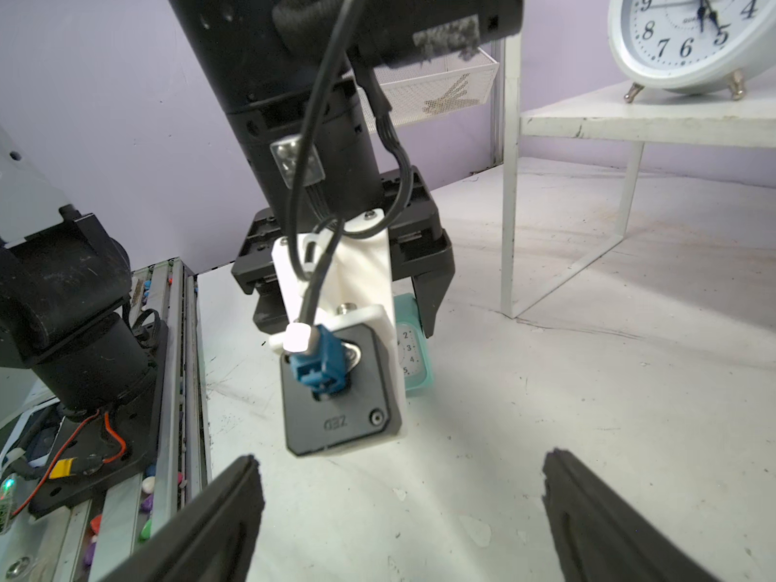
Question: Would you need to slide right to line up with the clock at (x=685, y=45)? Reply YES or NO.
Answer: YES

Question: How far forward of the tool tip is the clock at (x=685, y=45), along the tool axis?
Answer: ~0.142 meters

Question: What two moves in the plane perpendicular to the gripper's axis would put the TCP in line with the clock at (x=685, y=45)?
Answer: right by 0.147 meters; up by 0.116 meters

